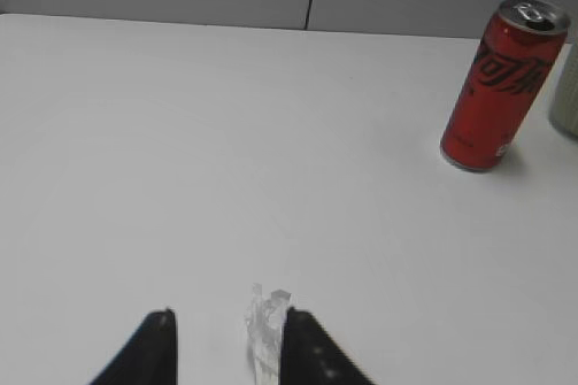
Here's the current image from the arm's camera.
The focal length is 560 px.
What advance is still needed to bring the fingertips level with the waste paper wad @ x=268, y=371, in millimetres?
That'd be 212 mm.

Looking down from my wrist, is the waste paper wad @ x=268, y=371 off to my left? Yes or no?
no

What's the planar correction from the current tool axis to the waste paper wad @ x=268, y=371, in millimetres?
Move the gripper 29 mm to the right and 163 mm down.

